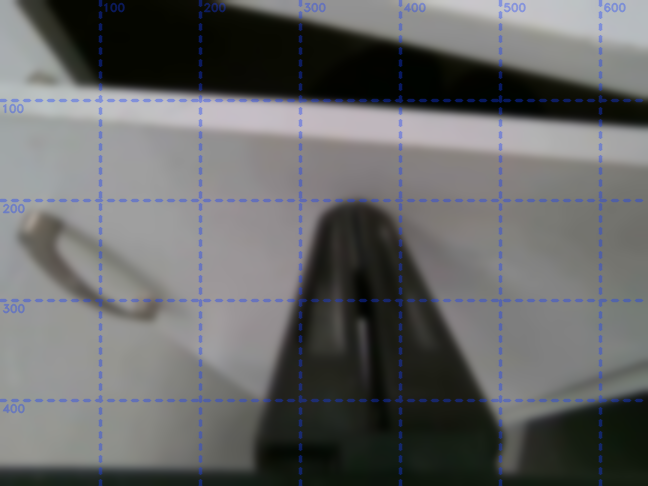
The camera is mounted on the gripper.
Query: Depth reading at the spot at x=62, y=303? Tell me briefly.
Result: I'd estimate 39.4 inches.
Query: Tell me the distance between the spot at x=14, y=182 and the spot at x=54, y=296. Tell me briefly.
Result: Straight line: 38.5 inches.
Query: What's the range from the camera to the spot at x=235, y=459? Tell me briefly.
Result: Somewhere near 33.6 inches.
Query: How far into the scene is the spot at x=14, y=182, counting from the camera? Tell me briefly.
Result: About 7.1 inches.
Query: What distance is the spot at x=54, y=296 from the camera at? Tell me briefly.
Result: Somewhere near 39.8 inches.
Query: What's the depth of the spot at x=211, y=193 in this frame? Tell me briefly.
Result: 6.5 inches, roughly.
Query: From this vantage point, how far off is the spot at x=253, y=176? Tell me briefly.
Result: It's about 6.0 inches away.
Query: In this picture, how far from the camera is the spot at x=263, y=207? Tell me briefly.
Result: Around 6.6 inches.
